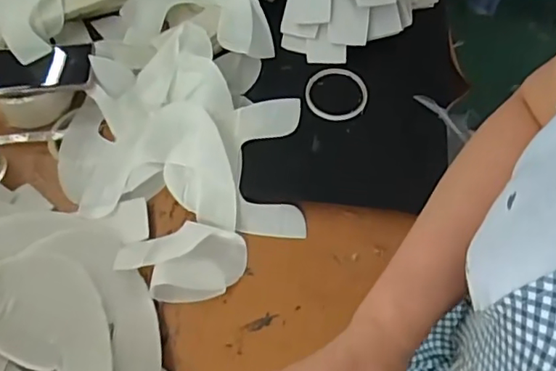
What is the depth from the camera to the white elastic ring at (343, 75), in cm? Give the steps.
Opposite edges: (304, 94), (369, 94)
Real size across the line of sight ≈ 8.9 cm
Apparent size = 369 - 304 = 65 px
Focal length ≈ 560 px
Depth = focal length * real size / apparent size = 560 * 8.9 / 65 = 76.7 cm
